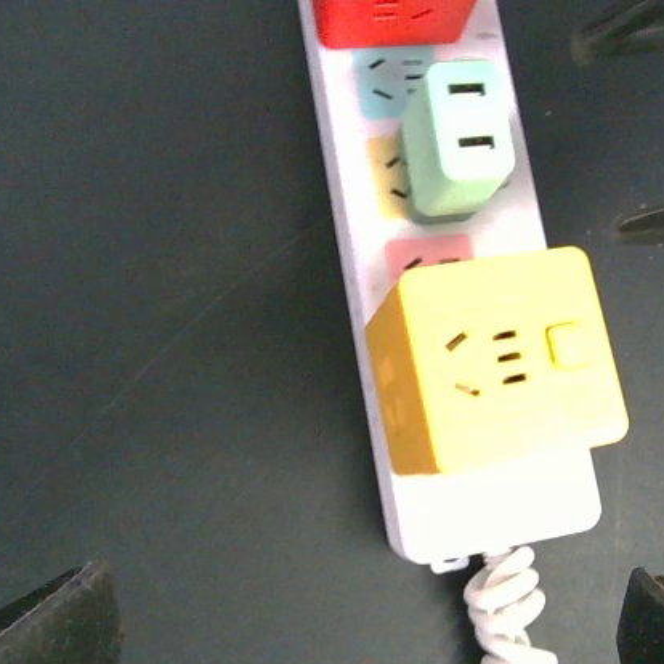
Query: What's the green plug at (457, 137)'s width in cm?
Result: 3.9
Query: How far apart, point to point, are the green plug at (457, 137) and the yellow cube at (502, 361) in cm?
Result: 7.6
Query: The green plug at (457, 137) is how far from the camera in cm?
Result: 20.1
